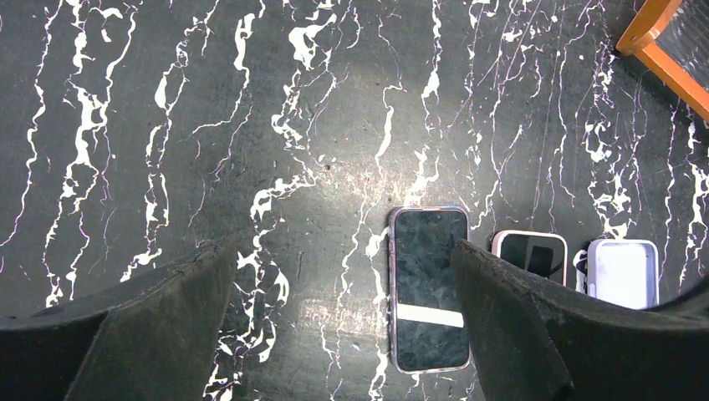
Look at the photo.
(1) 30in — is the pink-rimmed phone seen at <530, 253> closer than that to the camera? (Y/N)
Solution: Y
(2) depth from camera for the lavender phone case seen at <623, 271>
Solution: 14.4in
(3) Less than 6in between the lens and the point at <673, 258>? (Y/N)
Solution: N
